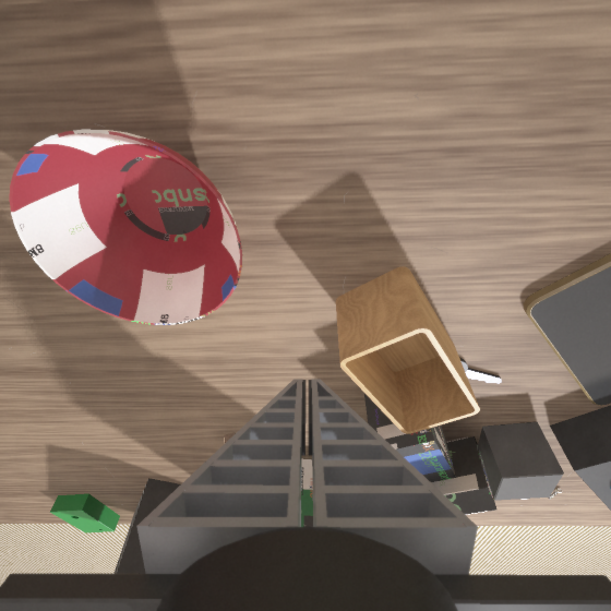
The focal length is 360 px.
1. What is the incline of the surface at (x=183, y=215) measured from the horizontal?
0°
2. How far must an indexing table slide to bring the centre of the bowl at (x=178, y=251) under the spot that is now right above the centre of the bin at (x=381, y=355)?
16.4 cm
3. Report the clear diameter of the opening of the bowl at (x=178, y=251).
9.0 cm
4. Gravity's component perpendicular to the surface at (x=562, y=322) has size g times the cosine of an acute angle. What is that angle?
0°
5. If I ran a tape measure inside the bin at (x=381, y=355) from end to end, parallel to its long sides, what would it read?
8.4 cm
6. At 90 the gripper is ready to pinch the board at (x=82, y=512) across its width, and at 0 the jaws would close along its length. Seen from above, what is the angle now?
80°
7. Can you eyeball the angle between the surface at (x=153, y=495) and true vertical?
0°
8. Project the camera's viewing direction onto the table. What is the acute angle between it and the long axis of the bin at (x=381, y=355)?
35°
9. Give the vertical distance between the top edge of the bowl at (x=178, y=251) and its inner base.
4.6 cm
